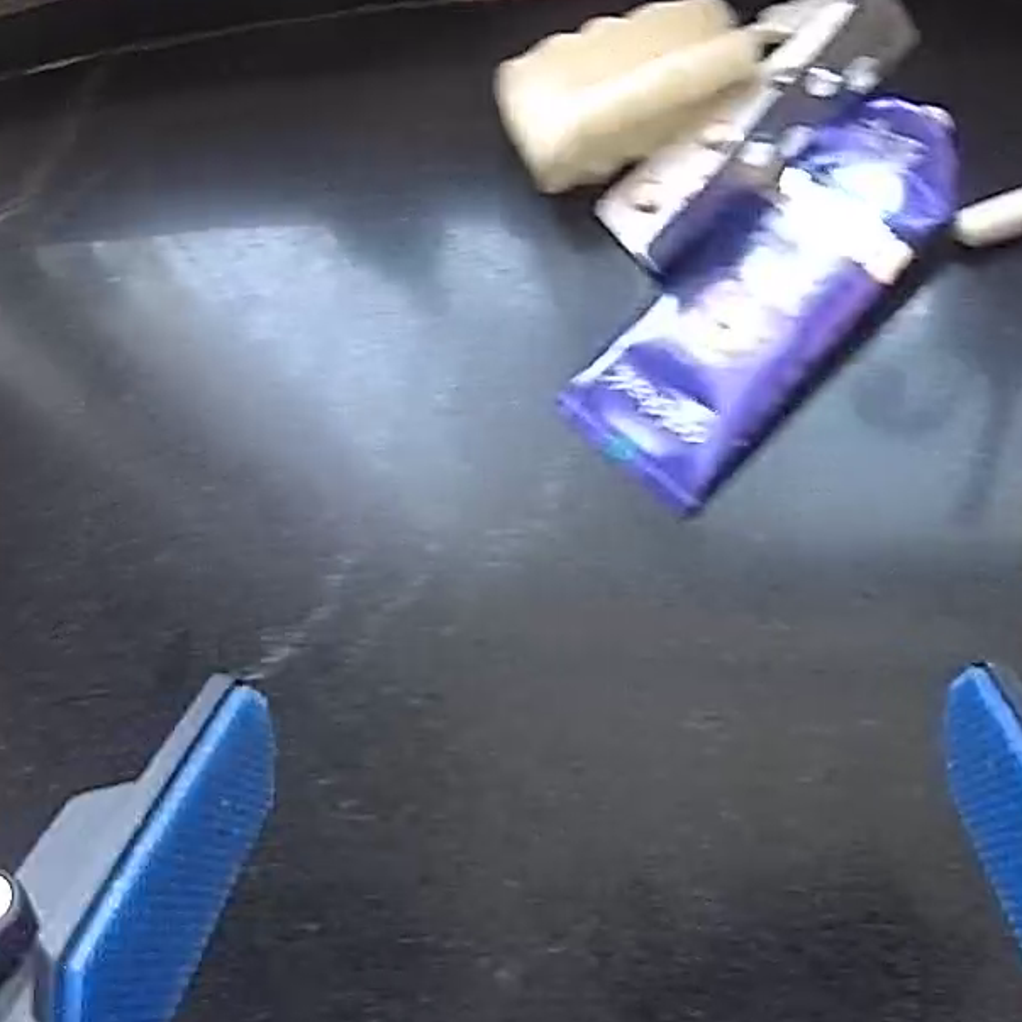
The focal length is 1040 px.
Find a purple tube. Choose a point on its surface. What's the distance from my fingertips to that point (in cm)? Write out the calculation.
Where the fingertips would meet: pixel (626, 705), depth ≈ 12.9 cm
Purple tube: pixel (773, 290), depth ≈ 28.7 cm
Ahead = object depth - fingertip depth = 28.7 - 12.9 = 15.8 cm
Right of the fingertips ≈ 4.2 cm
Down from the fingertips ≈ -7.2 cm
Total distance = sqrt(ahead^2 + right^2 + down^2) = sqrt(15.8^2 + 4.2^2 + (-7.2)^2) = 17.9 cm
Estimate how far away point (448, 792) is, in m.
0.255
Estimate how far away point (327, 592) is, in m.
0.288
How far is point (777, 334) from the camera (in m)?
0.283
